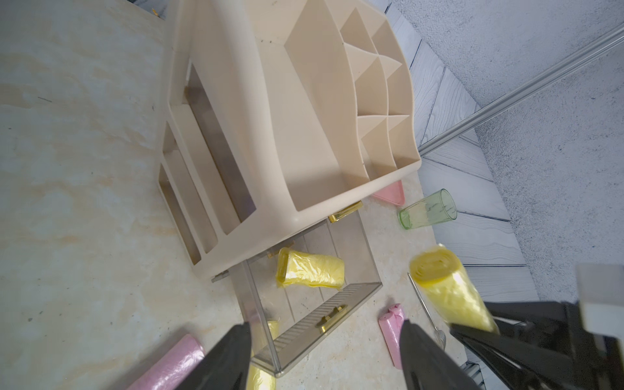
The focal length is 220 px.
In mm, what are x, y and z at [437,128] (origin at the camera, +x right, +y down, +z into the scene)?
(435, -269, 803)

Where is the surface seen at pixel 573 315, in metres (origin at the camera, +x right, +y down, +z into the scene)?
(0.204, 0.082, 0.175)

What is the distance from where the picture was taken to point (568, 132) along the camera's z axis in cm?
59.2

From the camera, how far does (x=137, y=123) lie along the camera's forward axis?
31.4 centimetres

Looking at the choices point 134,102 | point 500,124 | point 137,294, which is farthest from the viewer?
point 500,124

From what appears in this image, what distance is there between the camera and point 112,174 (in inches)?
11.00

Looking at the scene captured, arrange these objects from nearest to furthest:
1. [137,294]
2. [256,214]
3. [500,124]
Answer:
[256,214] < [137,294] < [500,124]

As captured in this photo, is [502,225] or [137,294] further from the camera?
[502,225]

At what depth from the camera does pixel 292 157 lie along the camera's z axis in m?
0.165

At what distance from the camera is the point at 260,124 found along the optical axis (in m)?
0.110

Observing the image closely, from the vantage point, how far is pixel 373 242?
0.555 meters

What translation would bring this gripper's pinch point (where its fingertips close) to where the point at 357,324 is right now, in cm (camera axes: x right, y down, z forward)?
(7.8, 17.4, 35.1)

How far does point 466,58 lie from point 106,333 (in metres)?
0.840

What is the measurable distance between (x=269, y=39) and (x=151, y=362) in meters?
0.337

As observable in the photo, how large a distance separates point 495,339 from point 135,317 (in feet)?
1.194

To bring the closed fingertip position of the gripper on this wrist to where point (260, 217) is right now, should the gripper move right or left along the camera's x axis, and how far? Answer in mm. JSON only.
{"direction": "left", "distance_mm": 35}

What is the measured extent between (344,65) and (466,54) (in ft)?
1.911

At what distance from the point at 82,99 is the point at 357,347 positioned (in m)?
0.565

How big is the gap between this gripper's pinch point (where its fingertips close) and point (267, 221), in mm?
60

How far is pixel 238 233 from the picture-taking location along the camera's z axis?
159 mm

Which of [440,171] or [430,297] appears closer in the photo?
[430,297]

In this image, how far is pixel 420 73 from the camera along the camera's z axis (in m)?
0.588

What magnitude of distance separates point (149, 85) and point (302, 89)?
301mm

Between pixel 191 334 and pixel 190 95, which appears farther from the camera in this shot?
pixel 191 334

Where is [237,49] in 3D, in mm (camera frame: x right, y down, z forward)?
(-39, -70, 104)

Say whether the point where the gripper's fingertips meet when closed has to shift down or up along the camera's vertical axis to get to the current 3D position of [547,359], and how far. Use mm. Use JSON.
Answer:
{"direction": "down", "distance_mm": 56}

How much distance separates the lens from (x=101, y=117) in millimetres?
290
